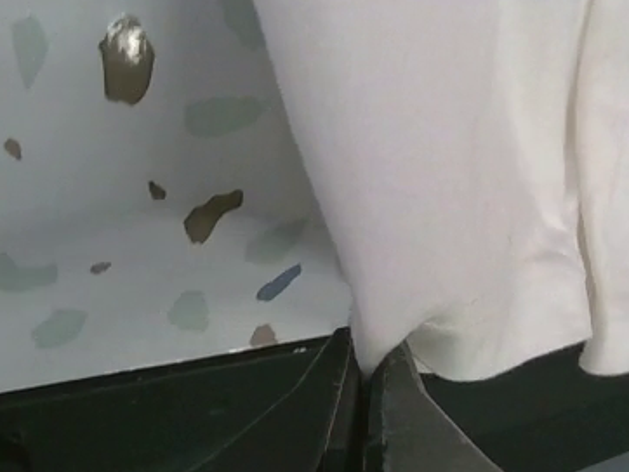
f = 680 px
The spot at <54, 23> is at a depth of 6.1 inches.
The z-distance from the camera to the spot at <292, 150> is 7.7 inches.
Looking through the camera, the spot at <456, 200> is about 7.5 inches away.
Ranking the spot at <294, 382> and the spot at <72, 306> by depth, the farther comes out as the spot at <294, 382>.
